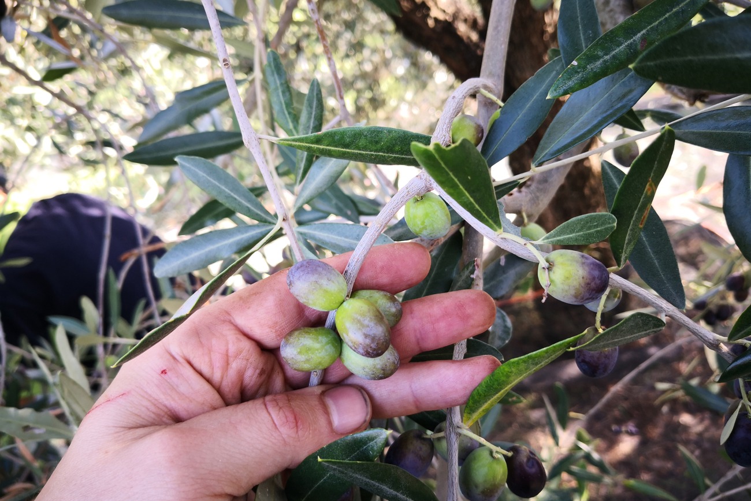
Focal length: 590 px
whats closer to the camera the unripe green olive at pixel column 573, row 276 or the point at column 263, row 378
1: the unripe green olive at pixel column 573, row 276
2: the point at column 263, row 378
1

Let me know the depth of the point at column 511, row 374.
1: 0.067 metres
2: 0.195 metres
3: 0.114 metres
2

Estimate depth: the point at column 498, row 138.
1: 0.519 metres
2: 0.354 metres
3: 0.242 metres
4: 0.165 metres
3

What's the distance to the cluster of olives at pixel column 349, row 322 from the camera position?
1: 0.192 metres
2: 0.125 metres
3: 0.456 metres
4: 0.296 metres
1

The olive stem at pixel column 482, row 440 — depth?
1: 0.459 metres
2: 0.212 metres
2

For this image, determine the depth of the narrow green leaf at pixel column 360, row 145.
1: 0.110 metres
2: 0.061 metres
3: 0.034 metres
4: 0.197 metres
4

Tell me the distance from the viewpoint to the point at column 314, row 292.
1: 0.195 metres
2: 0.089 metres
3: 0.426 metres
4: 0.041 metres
1

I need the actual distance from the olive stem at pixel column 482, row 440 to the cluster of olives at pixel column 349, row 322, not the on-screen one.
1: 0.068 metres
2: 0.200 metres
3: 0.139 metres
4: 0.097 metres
1

